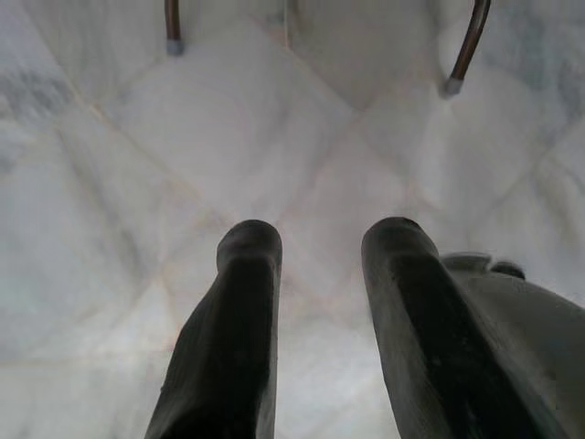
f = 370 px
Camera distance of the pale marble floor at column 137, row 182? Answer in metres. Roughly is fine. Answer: 0.60 m.
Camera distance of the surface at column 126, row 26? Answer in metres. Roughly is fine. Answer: 0.59 m.
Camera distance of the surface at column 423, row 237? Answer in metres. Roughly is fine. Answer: 0.09 m.
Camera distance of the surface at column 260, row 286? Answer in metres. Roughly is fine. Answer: 0.07 m.
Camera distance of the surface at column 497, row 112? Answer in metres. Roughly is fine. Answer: 0.60 m.
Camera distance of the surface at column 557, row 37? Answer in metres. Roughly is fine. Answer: 0.60 m.
